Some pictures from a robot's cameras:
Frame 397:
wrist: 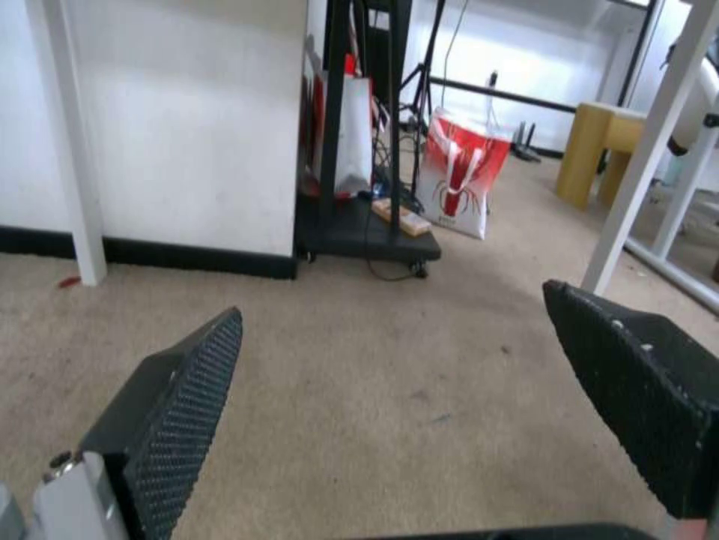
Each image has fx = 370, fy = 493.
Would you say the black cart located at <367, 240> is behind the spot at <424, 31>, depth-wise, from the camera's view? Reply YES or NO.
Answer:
NO.
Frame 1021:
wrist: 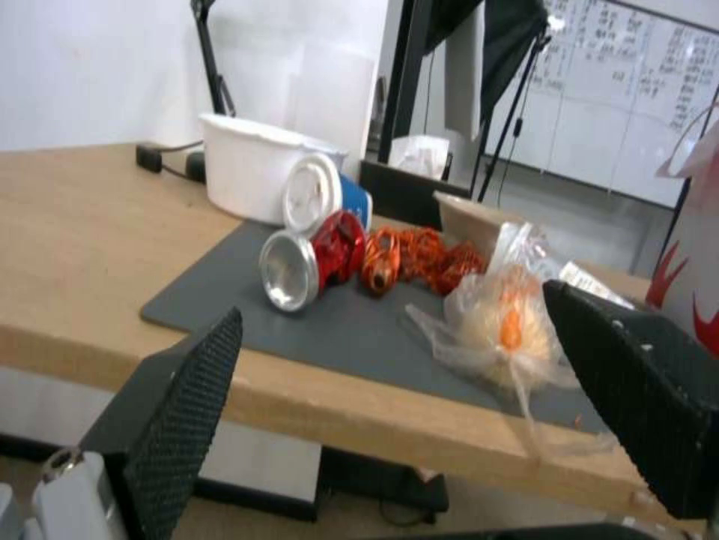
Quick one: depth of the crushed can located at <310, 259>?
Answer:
27.5 cm.
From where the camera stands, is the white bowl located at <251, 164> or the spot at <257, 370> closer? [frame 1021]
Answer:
The spot at <257, 370>.
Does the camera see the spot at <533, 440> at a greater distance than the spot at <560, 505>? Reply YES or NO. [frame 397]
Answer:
YES.
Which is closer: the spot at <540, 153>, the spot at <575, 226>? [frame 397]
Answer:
The spot at <575, 226>.
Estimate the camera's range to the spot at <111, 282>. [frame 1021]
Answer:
27.5 cm.
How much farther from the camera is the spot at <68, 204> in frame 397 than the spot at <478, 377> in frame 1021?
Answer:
43.7 cm.
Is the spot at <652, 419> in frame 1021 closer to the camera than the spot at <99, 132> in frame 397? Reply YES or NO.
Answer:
YES.
